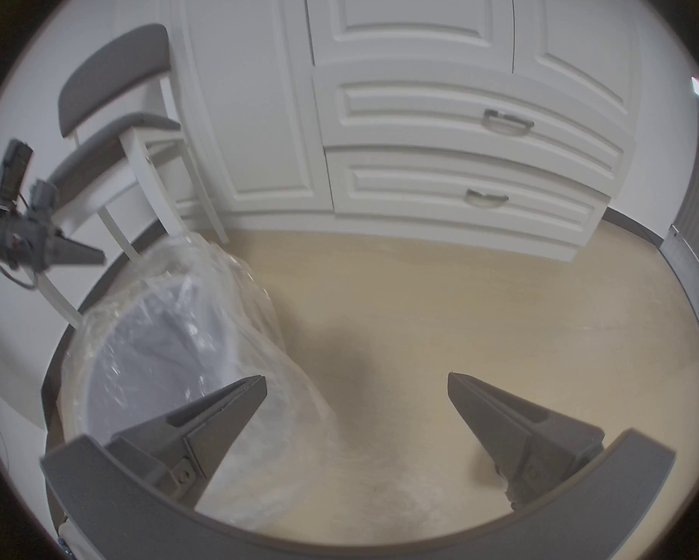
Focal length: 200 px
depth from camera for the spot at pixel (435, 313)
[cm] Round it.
40cm.
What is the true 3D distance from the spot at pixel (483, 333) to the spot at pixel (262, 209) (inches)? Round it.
28in.
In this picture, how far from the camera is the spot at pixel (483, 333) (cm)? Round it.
35cm.
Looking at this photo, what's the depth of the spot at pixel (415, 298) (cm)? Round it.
43cm.
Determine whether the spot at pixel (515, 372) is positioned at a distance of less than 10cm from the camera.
No.
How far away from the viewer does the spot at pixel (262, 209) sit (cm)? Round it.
60cm.
